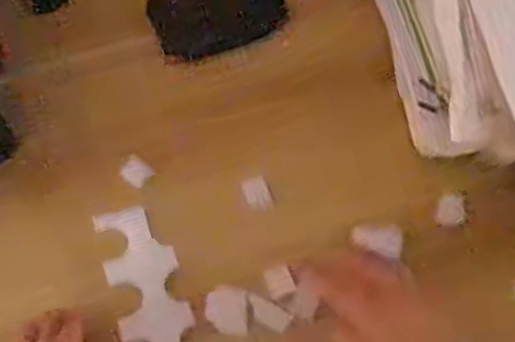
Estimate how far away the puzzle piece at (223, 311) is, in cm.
55.9
